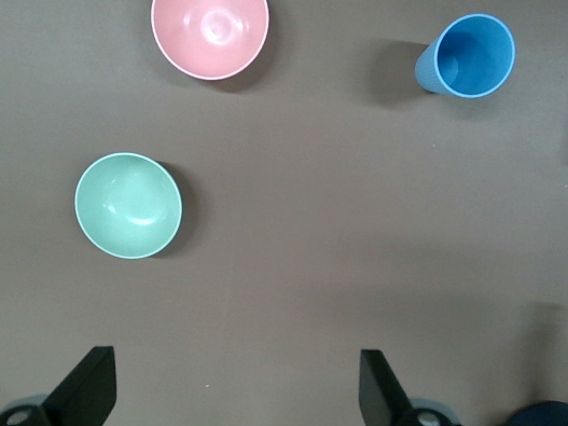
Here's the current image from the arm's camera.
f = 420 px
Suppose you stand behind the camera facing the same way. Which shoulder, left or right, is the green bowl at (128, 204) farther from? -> right
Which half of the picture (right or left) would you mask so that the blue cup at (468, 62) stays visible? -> left
